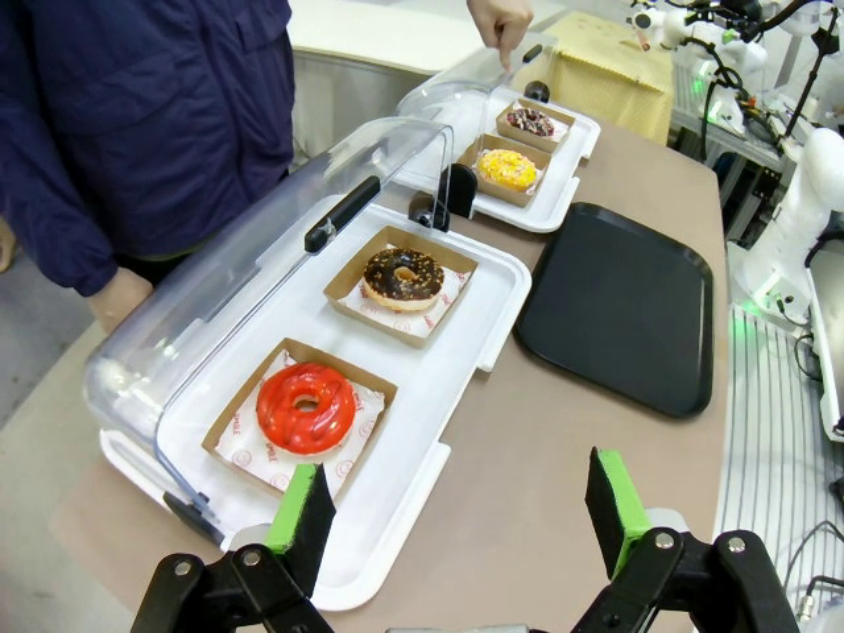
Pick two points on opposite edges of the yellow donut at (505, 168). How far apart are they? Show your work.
Actual span ≈ 9.3 cm
Edges: (482, 158), (536, 179)
Span in pixels = √((536 - 482)² + (179 - 158)²) = 58 px
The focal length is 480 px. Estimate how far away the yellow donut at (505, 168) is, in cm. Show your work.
Depth = focal length × actual span / span in pixels = 480 × 9.3 / 58 = 77.0 cm
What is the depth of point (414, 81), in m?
1.118
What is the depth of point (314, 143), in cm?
151.1
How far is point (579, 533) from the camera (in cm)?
40.3
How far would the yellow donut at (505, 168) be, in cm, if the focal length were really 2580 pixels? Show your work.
Depth = focal length × actual span / span in pixels = 2580 × 9.3 / 58 = 413.7 cm
